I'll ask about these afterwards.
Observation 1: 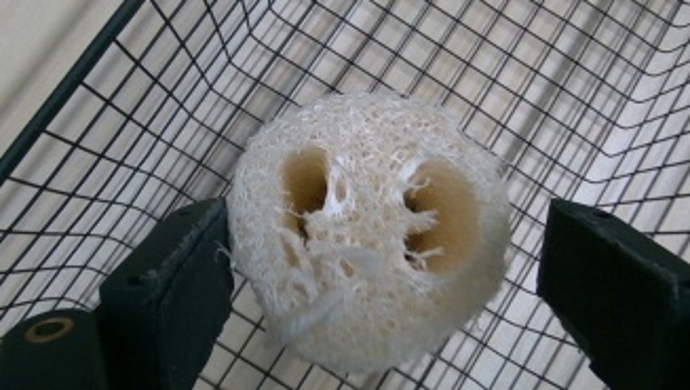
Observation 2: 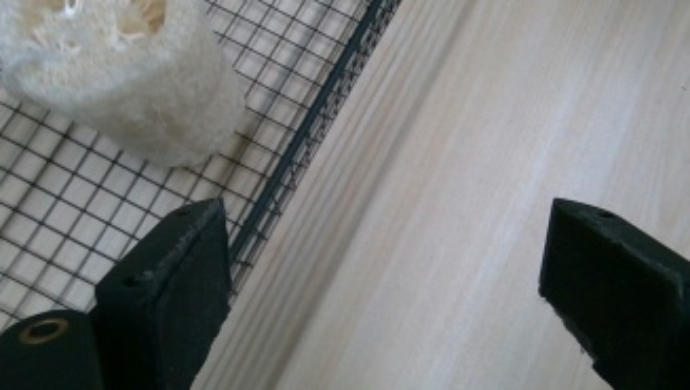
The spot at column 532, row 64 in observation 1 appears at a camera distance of 18.8 cm.
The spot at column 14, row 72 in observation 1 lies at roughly 17.2 cm from the camera.
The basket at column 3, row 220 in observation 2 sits 20.4 cm from the camera.
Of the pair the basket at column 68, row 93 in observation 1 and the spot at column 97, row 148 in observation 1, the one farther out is the spot at column 97, row 148 in observation 1.
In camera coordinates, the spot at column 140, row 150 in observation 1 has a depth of 17.2 cm.
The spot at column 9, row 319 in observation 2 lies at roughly 19.7 cm from the camera.
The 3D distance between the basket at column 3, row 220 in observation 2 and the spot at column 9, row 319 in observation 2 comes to 4.4 cm.
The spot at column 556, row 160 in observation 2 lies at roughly 23.0 cm from the camera.
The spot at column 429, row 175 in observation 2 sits 22.3 cm from the camera.
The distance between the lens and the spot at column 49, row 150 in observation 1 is 17.0 cm.
